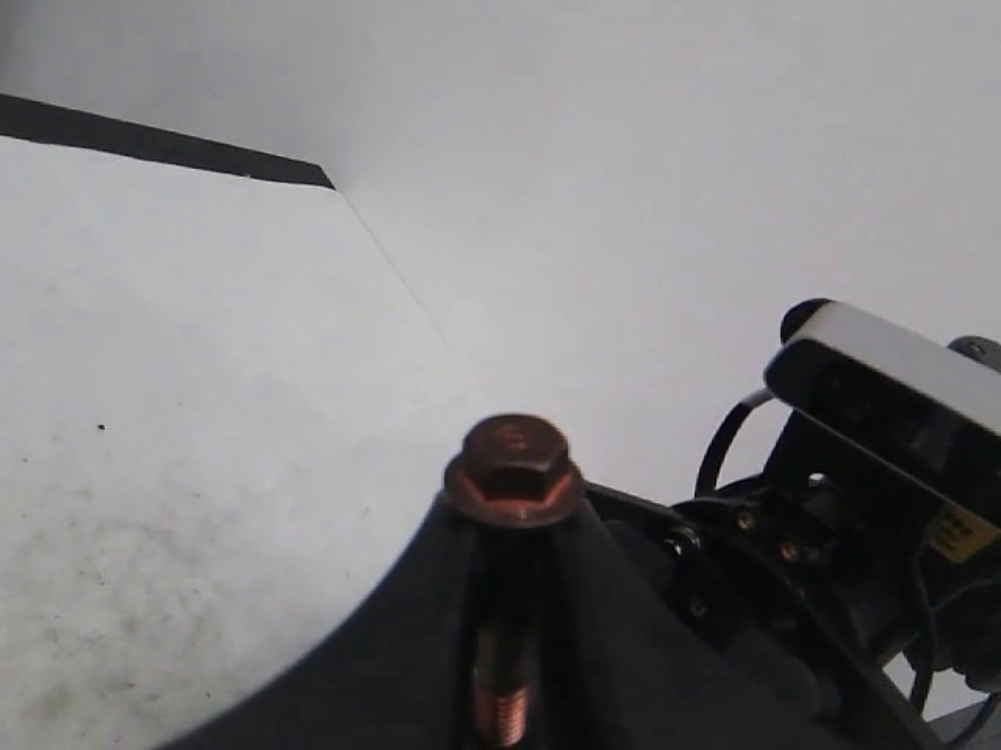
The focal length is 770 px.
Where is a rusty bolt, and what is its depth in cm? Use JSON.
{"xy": [512, 477], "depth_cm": 10.3}
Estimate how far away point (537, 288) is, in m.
0.832
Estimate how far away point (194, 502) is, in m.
0.455
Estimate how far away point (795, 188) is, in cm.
70.8
